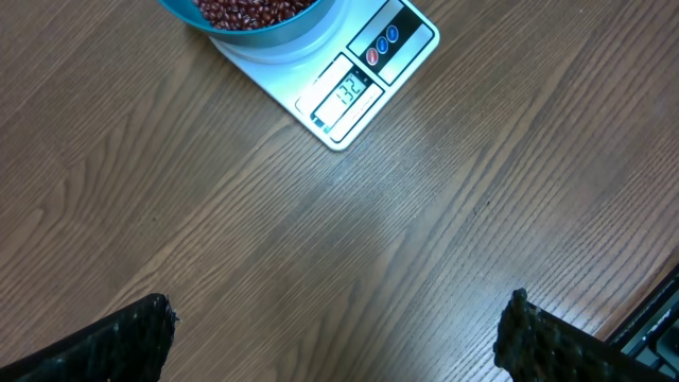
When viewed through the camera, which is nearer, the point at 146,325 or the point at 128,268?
the point at 146,325

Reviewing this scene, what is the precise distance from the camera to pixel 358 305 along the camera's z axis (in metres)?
0.33

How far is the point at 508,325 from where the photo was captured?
0.302ft

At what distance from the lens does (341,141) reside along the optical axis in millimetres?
323

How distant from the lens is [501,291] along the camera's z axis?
1.067 ft

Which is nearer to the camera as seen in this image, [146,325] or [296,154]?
[146,325]

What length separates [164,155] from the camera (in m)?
0.34

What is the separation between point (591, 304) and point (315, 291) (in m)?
0.26

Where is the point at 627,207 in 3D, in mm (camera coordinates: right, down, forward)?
(272, 15, 323)

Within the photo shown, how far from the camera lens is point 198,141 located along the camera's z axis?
343 millimetres

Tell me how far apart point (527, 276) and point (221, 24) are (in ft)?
1.18

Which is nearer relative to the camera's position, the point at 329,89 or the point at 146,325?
the point at 146,325

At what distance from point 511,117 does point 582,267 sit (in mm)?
158

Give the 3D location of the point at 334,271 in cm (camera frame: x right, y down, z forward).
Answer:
(-0.6, 7.6, 33.2)

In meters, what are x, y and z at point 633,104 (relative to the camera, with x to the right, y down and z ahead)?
(0.282, -0.084, 0.328)

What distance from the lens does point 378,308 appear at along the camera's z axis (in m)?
0.33

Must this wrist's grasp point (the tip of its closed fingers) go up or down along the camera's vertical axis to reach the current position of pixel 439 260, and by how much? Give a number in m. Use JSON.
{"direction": "down", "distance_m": 0.032}

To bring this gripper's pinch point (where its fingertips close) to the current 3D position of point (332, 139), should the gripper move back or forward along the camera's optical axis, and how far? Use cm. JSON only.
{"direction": "forward", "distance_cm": 22.6}

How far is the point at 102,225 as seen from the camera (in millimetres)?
343

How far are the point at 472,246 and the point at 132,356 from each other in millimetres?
305

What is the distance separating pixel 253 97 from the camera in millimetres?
343

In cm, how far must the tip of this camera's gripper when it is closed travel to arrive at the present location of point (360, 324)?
25.2

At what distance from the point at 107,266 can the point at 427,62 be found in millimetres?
377

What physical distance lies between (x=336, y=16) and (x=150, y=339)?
11.79 inches

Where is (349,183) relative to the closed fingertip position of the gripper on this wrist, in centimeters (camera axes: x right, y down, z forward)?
(0.9, -4.3, 24.0)
